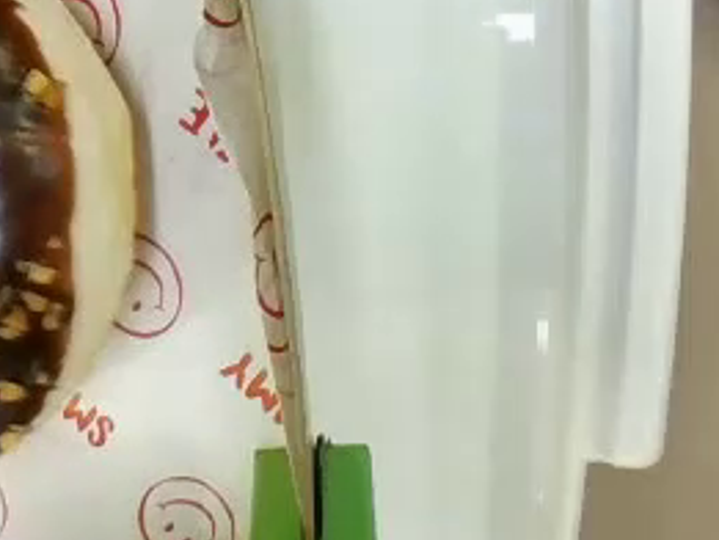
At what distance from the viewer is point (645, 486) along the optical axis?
0.233 meters

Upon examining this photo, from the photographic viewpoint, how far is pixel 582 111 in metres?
0.190

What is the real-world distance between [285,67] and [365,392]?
75 millimetres

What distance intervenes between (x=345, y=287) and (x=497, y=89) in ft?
0.178

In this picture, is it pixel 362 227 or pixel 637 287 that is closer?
pixel 637 287

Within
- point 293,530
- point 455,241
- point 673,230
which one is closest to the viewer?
point 293,530

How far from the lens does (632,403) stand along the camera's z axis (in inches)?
7.83

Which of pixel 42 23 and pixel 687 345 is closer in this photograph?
pixel 42 23

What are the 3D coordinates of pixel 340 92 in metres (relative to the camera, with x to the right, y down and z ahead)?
(-0.004, -0.037, 0.204)

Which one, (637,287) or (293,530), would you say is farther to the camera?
(637,287)

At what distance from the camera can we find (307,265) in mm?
217

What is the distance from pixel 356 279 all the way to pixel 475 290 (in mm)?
26

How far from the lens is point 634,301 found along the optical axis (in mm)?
192

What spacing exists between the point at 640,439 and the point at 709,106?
0.071 meters

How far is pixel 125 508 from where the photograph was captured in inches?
6.27

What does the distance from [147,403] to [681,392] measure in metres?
0.129

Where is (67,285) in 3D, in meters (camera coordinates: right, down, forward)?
(-0.041, 0.002, 0.136)

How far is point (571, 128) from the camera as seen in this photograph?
0.645 ft

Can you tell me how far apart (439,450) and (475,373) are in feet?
0.070

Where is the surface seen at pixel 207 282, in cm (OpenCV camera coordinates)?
(-2.3, 0.2, 15.3)

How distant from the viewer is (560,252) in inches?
8.19

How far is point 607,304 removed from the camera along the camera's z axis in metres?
0.196

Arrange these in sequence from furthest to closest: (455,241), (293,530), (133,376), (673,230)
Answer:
(455,241), (673,230), (133,376), (293,530)
